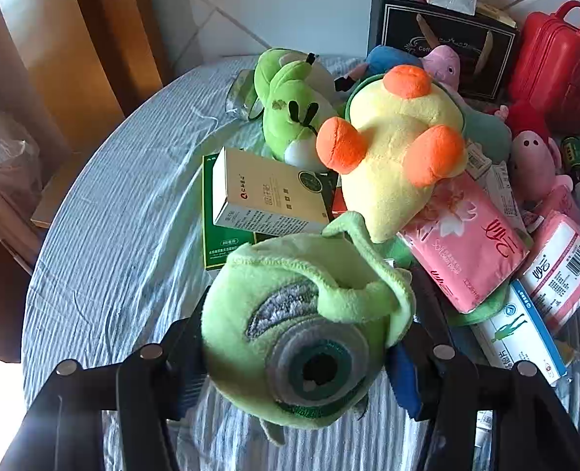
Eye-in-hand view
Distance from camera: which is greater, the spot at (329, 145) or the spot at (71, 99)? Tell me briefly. That's the spot at (71, 99).
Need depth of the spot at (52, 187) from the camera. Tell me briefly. Maybe 72.9 cm.
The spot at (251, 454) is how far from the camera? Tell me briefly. Somewhere near 22.7 cm.
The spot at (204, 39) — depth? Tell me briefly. Around 59.3 cm.
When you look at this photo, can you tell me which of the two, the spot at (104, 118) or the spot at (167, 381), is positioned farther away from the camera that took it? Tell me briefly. The spot at (104, 118) is more distant.
